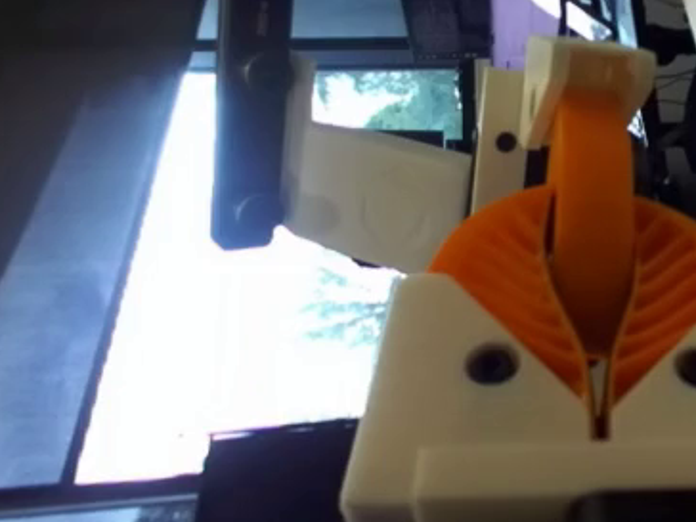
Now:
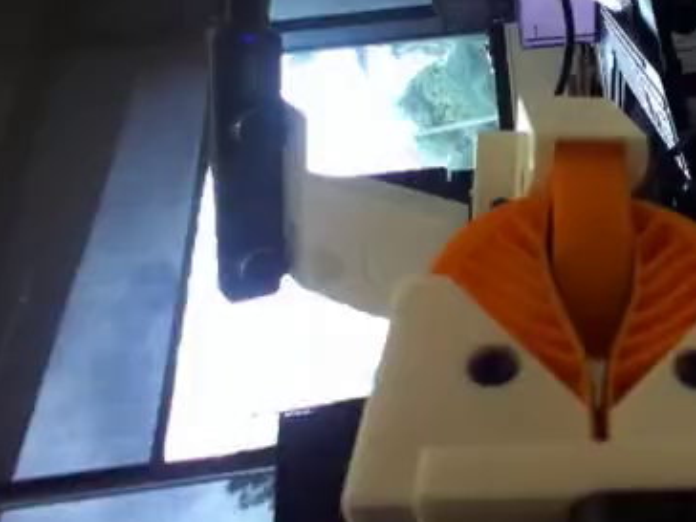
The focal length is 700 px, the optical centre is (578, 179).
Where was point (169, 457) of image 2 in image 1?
[80, 479]
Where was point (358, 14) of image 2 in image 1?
[330, 40]
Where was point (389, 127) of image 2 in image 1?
hidden
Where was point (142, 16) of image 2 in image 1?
[104, 22]
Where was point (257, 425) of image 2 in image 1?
[181, 447]
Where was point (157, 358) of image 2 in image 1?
[79, 373]
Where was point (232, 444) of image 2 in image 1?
[151, 468]
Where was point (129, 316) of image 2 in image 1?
[53, 327]
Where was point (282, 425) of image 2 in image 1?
[211, 448]
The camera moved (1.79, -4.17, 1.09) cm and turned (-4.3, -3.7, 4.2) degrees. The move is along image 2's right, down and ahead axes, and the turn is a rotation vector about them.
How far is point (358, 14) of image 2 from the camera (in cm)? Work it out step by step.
Match in image 1: (330, 40)
Lens distortion: small
With the camera's turn undone = (330, 40) rotated by (4.3, 3.7, -4.2) degrees = (365, 5)
Disparity in y = 5 − 14 = -9 px, too small to triangulate
Depth ≈ 303.2 cm
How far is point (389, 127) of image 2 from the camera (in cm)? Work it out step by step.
Match in image 1: hidden, so can't triangulate
Depth ≈ 295.0 cm
